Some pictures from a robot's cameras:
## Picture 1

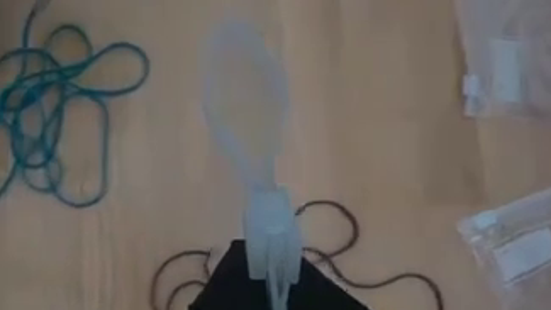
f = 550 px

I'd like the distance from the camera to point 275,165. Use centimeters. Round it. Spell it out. thirty-five centimetres
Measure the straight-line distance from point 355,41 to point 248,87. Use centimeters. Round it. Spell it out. eight centimetres
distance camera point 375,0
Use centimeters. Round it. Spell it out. thirty-nine centimetres
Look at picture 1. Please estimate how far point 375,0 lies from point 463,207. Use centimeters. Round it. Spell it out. fifteen centimetres
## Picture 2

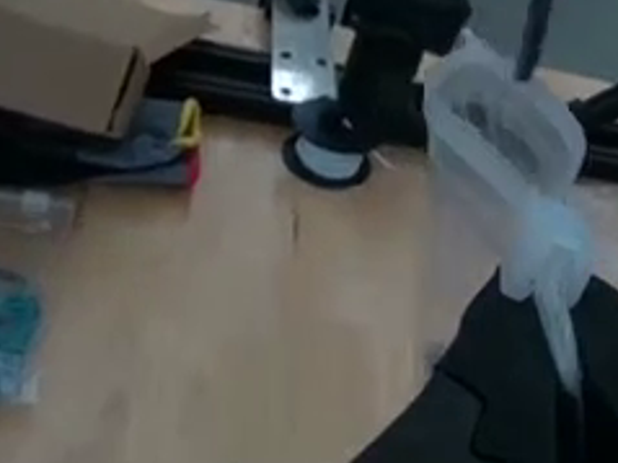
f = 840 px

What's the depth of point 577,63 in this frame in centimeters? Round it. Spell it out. two hundred fifty-six centimetres
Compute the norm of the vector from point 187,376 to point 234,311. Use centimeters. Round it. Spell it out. five centimetres
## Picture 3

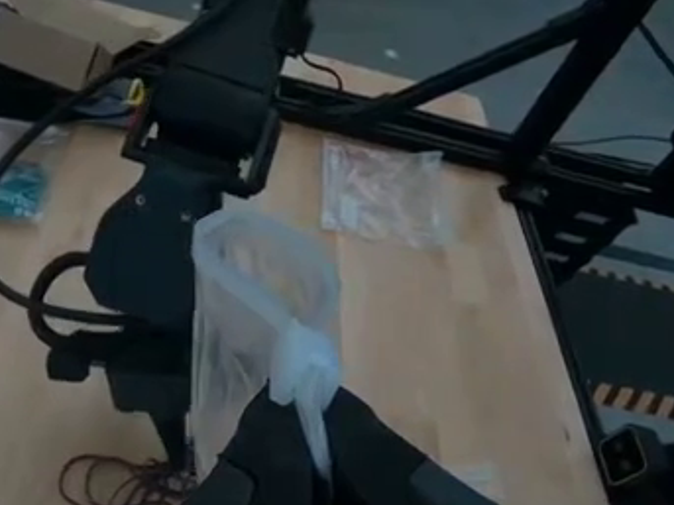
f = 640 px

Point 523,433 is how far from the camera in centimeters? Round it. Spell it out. sixty-one centimetres
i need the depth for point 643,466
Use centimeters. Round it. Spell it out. fifty-seven centimetres
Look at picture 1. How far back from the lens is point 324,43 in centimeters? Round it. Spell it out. thirty-seven centimetres
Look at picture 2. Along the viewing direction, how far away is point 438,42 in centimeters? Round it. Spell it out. fifty-nine centimetres
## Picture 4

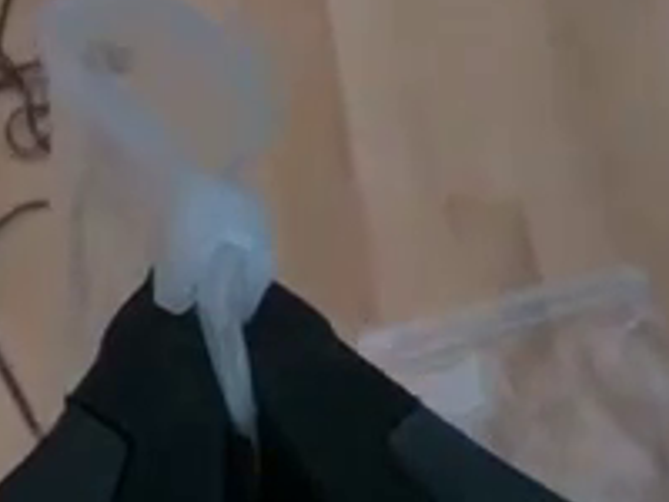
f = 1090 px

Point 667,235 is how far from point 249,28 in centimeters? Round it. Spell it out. twenty-three centimetres
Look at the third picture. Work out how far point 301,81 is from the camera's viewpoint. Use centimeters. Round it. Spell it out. eighty-six centimetres
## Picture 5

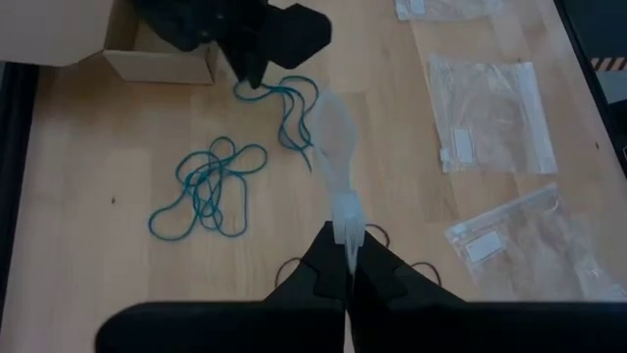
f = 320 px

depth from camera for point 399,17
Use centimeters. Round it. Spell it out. forty-five centimetres
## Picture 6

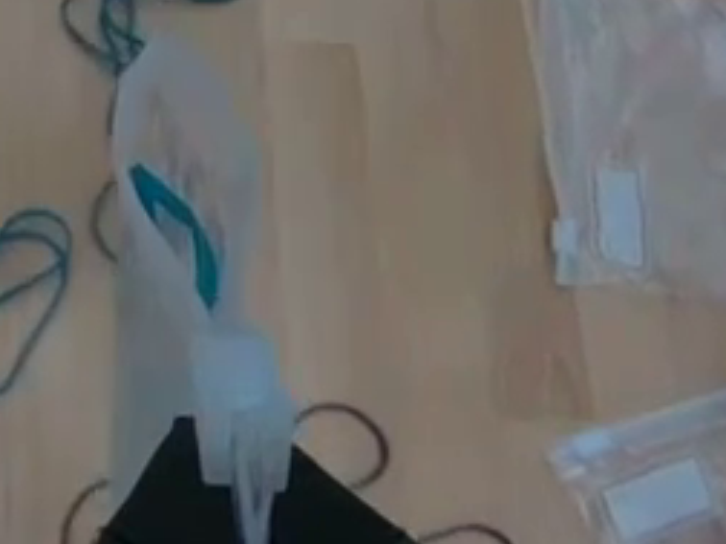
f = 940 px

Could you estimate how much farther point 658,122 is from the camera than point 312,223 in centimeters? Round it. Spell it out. seven centimetres
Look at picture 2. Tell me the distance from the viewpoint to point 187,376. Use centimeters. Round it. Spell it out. forty-seven centimetres
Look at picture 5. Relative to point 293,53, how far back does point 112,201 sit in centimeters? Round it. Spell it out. eight centimetres
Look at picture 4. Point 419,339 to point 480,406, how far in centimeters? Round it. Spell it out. four centimetres
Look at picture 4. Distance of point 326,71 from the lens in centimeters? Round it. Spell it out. fifty-five centimetres
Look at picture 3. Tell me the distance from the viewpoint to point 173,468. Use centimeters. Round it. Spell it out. forty-six centimetres
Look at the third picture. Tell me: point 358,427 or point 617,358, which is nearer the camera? point 358,427
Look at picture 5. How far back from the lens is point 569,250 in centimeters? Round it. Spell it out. thirty-seven centimetres
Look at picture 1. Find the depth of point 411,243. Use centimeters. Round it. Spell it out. thirty-five centimetres
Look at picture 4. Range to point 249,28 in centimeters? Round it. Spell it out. fifty-four centimetres
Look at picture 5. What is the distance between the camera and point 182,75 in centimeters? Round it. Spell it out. thirty-five centimetres
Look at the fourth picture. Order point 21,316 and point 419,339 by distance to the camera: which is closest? point 21,316
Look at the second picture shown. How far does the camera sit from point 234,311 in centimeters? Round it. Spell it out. fifty-one centimetres
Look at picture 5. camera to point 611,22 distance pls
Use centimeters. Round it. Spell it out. one hundred forty-six centimetres
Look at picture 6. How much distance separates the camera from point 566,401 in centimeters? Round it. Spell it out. forty-one centimetres
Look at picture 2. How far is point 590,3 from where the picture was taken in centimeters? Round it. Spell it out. two hundred ninety-seven centimetres
